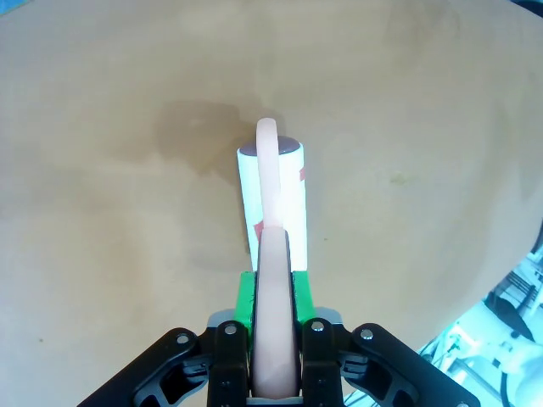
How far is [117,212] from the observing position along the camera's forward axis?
7.86 inches

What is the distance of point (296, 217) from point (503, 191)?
444 millimetres

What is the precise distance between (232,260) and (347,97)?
0.17m

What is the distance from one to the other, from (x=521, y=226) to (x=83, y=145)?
772 mm

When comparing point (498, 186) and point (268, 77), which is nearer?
point (268, 77)

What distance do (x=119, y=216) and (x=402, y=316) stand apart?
396 mm

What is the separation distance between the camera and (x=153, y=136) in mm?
192

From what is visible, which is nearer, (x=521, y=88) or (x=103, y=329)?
(x=103, y=329)

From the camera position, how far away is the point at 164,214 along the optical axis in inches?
8.45

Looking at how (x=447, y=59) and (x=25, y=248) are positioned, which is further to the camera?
(x=447, y=59)

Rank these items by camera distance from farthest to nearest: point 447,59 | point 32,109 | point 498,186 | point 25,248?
point 498,186, point 447,59, point 25,248, point 32,109

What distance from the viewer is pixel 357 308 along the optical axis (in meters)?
0.35

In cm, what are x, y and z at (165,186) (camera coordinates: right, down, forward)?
(-7.3, -1.5, 20.8)

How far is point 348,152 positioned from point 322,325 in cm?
18.3

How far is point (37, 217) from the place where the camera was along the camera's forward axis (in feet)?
0.57

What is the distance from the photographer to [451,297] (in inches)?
18.27

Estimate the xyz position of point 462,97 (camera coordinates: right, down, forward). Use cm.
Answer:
(22.6, -13.1, 29.5)

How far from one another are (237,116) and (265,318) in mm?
145

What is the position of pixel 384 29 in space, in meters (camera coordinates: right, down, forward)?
(0.100, -0.158, 0.226)

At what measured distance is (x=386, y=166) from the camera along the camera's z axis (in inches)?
11.08

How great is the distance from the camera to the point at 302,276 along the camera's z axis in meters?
0.14

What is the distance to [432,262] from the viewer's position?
38.3 centimetres

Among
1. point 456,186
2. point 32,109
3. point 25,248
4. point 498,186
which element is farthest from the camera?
point 498,186
